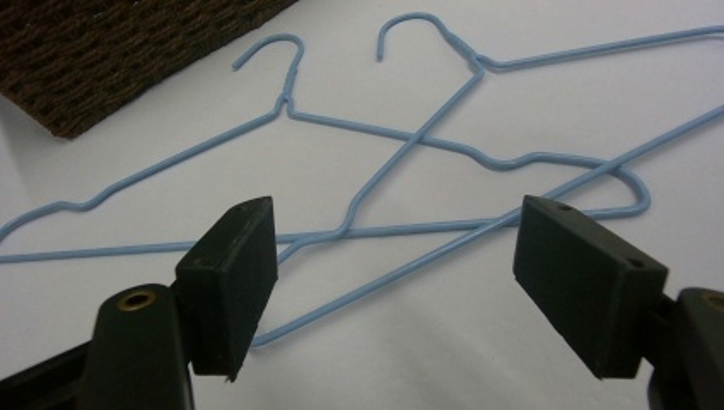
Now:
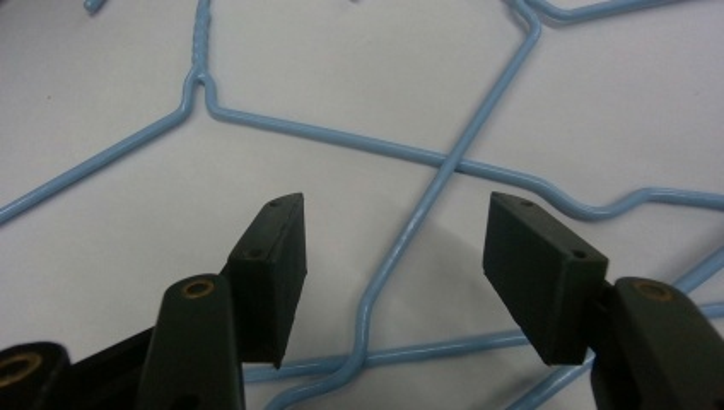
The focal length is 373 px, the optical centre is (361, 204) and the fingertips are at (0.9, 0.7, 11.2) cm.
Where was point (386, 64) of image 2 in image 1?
[391, 91]
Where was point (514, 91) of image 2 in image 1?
[463, 103]
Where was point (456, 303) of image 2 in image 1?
[412, 208]
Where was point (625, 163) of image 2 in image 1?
[527, 140]
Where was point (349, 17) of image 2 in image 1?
[374, 69]
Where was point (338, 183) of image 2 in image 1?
[352, 149]
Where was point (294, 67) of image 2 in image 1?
[339, 93]
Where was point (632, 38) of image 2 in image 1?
[544, 77]
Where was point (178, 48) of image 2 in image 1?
[277, 84]
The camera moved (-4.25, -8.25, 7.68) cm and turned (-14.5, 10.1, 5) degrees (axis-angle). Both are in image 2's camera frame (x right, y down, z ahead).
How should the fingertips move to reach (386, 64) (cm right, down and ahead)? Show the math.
In image 1: (391, 91)
Lens distortion: small
Without the rotation = (391, 91) rotated by (14.5, -10.1, -5) degrees = (309, -24)
Shift in y = -24 - 64 = -88 px
Pixels from centre = -24 - 204 = -228 px
Depth = (focal length * move down - pixels from centre * move ahead) / shift = (373 * (-8.25) - (-228) * 7.68) / (-88) = (-3077.25 - (-1751.04)) / (-88) = -1326.21 / (-88) = 15.1 cm
Right of the camera = (x - centre x) * depth / focal length = (386 - 361) * 15.1 / 373 = 1.0 cm
Down from the camera = (y - centre y) * depth / focal length = (64 - 204) * 15.1 / 373 = -5.7 cm
From the fingertips = (right, down, depth) - fingertips = (1.0, -5.7, 15.1) - (0.9, 0.7, 11.2) = (0.1, -6.4, 3.9) cm
Between the fingers? no
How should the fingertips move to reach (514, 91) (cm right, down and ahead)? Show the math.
In image 1: (463, 103)
Lens distortion: small
Without the rotation = (463, 103) rotated by (14.5, -10.1, -5) degrees = (388, -10)
Shift in x = 388 - 514 = -126 px
Pixels from centre = 388 - 361 = 27 px
Depth = (focal length * move right - pixels from centre * move ahead) / shift = (373 * (-4.25) - 27 * 7.68) / (-126) = (-1585.25 - 207.36) / (-126) = -1792.61 / (-126) = 14.2 cm
Right of the camera = (x - centre x) * depth / focal length = (514 - 361) * 14.2 / 373 = 5.8 cm
Down from the camera = (y - centre y) * depth / focal length = (91 - 204) * 14.2 / 373 = -4.3 cm
From the fingertips = (right, down, depth) - fingertips = (5.8, -4.3, 14.2) - (0.9, 0.7, 11.2) = (4.9, -5.0, 3.0) cm
Between the fingers? no
